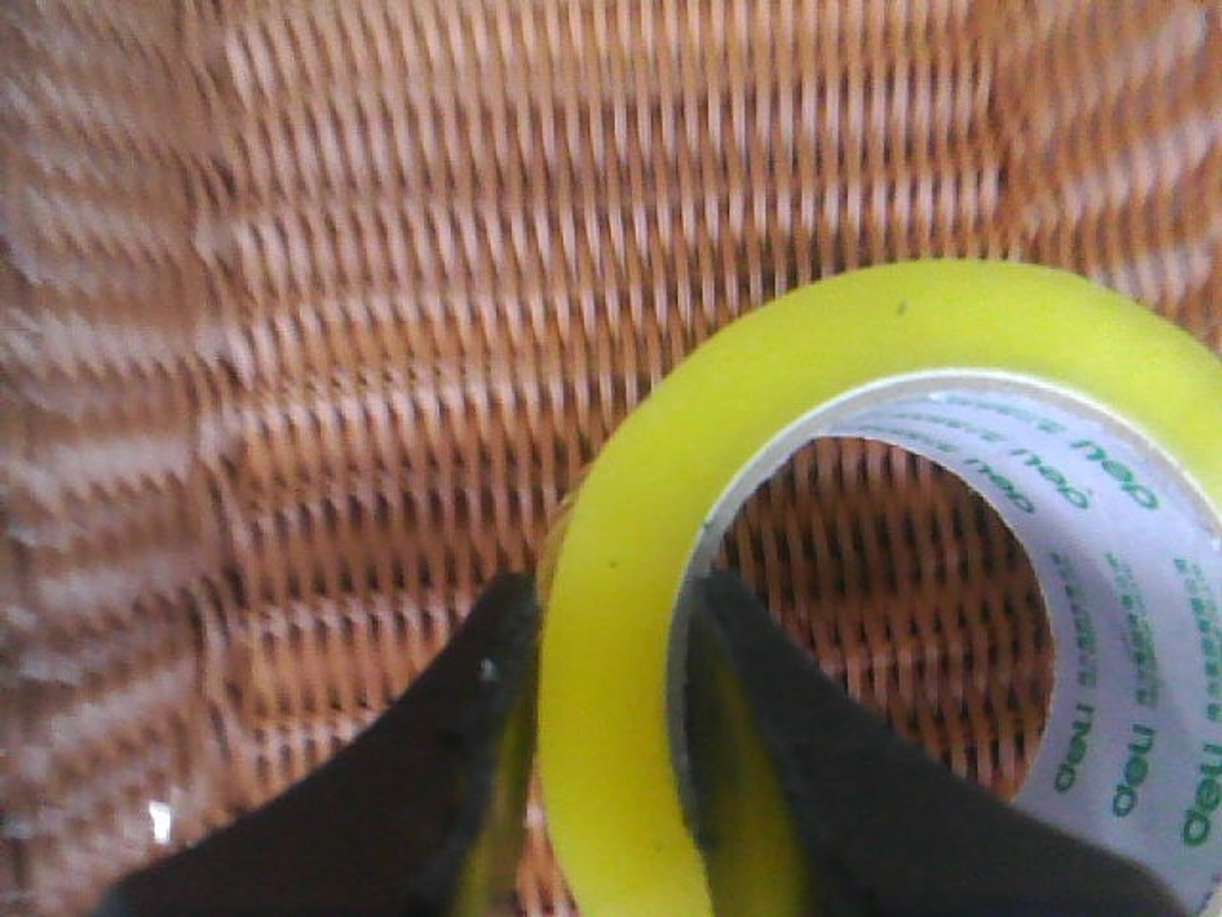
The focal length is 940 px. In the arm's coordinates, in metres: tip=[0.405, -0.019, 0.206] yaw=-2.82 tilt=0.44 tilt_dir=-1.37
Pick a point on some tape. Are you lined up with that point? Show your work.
Tape: at (1037, 383)
Where the gripper would land: (609, 688)
Gap right in the picture ≈ 0.054 m
Gap up in the picture ≈ 0.040 m
Picture right, in the arm's axes = (cos(yaw), sin(yaw)) = (cos(-2.82), sin(-2.82)) = (-0.949, -0.316)
Picture up, in the arm's axes = (-sin(yaw), cos(yaw)) = (0.316, -0.949)
Move = gap right * picture right + gap up * picture up = 0.054 * (-0.949, -0.316) + 0.040 * (0.316, -0.949) = (-0.039, -0.055) m
New position = tip + move = (0.405, -0.019) + (-0.039, -0.055) = (0.366, -0.074) m
Distance to move = sqrt((-0.039)^2 + (-0.055)^2) = 0.067 m
Lined up (within 0.02 m)? 0.067 >= 0.02, so no
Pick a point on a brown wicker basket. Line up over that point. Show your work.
Brown wicker basket: at (350, 262)
Where the gripper would land: (609, 688)
Gap right in the picture ≈ -0.050 m
Gap up in the picture ≈ 0.071 m
Picture right, in the arm's axes = (cos(yaw), sin(yaw)) = (cos(-2.82), sin(-2.82)) = (-0.949, -0.316)
Picture up, in the arm's axes = (-sin(yaw), cos(yaw)) = (0.316, -0.949)
Move = gap right * picture right + gap up * picture up = -0.050 * (-0.949, -0.316) + 0.071 * (0.316, -0.949) = (0.070, -0.052) m
New position = tip + move = (0.405, -0.019) + (0.070, -0.052) = (0.475, -0.071) m
Distance to move = sqrt(0.070^2 + (-0.052)^2) = 0.087 m
Already lined up (within 0.02 m)? 0.087 >= 0.02, so no
